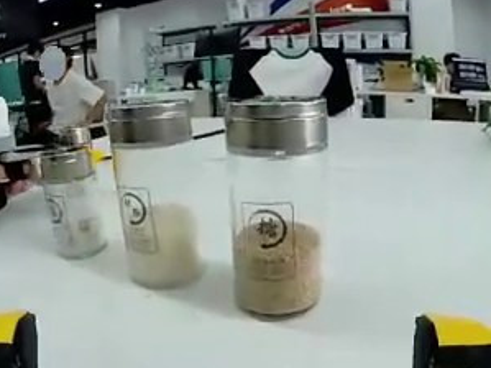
### How wide does the ribbed steel cap at pixel column 273, row 124 measure? No need to be exact.
1 inch.

### Actual length of the ribbed steel cap at pixel column 273, row 124, please. No need to be exact.
2 inches.

### Next, the distance between the seasoning bottle at pixel column 69, row 181 and the ribbed steel cap at pixel column 273, row 124. No need to be exact.
7 inches.

### I'd like the distance from the camera to the ribbed steel cap at pixel column 273, row 124. No need to be exact.
6 inches.

